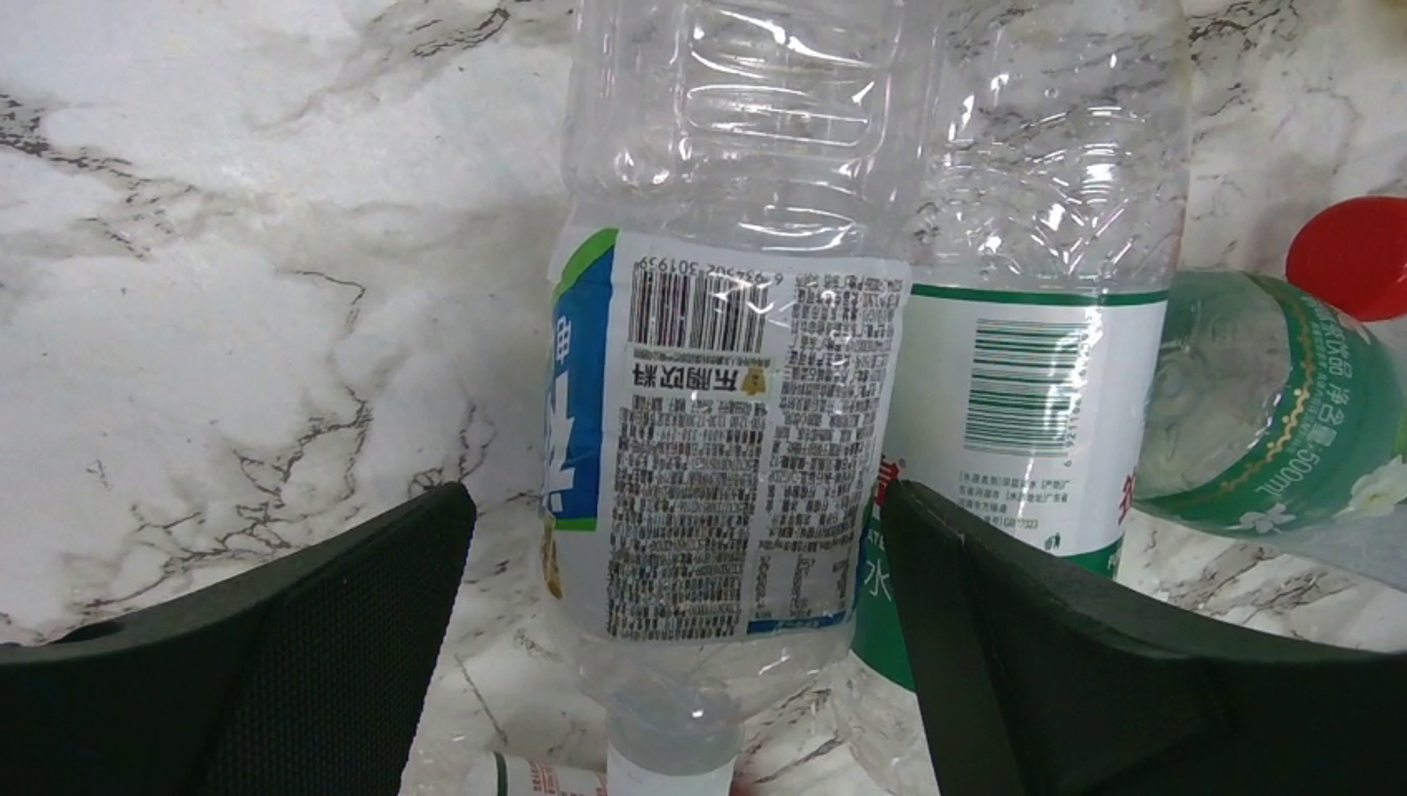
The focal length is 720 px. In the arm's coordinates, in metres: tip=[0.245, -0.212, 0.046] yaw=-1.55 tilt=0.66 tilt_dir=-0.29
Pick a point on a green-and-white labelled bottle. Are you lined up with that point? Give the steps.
Green-and-white labelled bottle: pixel (1029, 417)
Going straight down, the gripper lands at: (674, 496)
Offset right in the picture: about 0.064 m
Offset up in the picture: about 0.019 m
Picture right, in the arm's axes = (cos(yaw), sin(yaw)) = (cos(-1.55), sin(-1.55)) = (0.021, -1.000)
Picture up, in the arm's axes = (-sin(yaw), cos(yaw)) = (1.000, 0.021)
Move = offset right * picture right + offset up * picture up = 0.064 * (0.021, -1.000) + 0.019 * (1.000, 0.021) = (0.020, -0.064) m
Goal = tip + move = (0.245, -0.212) + (0.020, -0.064) = (0.265, -0.276) m
Length of the move = sqrt(0.020^2 + (-0.064)^2) = 0.067 m
Lined up (within 0.02 m)? 0.067 >= 0.02, so no
